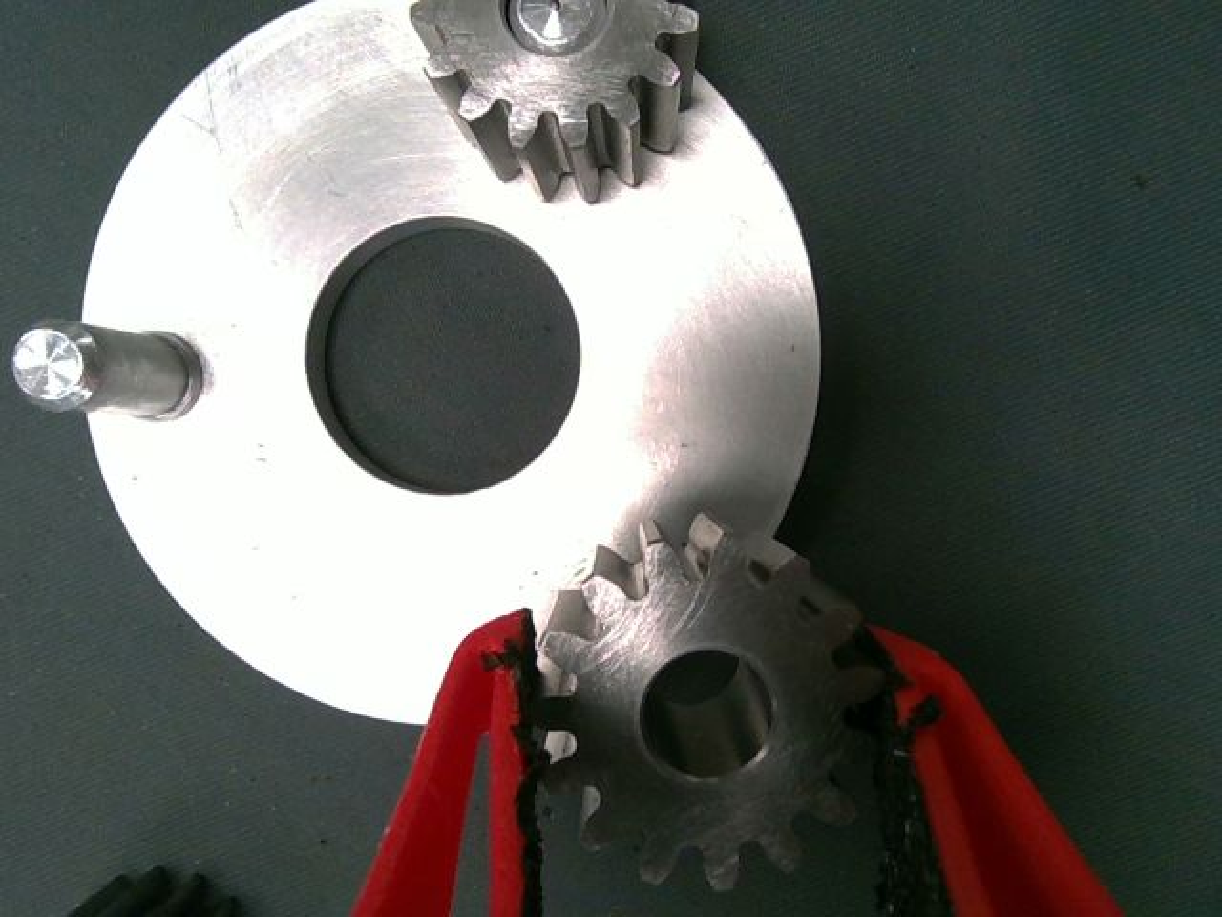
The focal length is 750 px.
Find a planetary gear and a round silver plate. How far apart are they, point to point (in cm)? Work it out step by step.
Planetary gear: pixel (753, 702), depth ≈ 8.8 cm
Round silver plate: pixel (312, 151), depth ≈ 13.2 cm
Difference across the image ≈ 11.0 cm
Depth difference = 13.2 - 8.8 = 4.4 cm
Distance = sqrt(difference across the image^2 + depth difference^2) = sqrt(11.0^2 + 4.4^2) = 11.8 cm
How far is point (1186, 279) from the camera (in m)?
0.14
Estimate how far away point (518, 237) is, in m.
0.13
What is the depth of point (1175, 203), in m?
0.14
